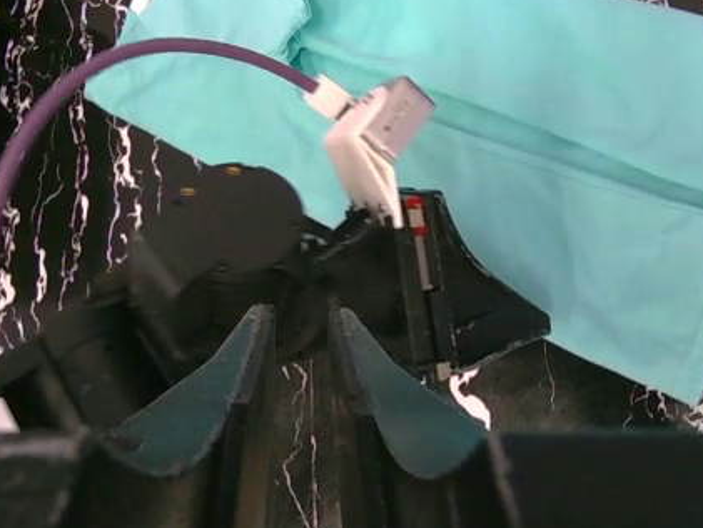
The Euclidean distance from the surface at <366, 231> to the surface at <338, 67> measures 0.216 meters.
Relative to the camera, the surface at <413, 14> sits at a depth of 0.493 meters.
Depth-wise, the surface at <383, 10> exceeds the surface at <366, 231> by 0.162 meters.
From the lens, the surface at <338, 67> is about 0.509 meters away.
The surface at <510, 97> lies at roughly 0.455 meters from the camera.
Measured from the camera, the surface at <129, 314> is 0.309 meters away.
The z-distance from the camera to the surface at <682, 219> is 0.397 meters.
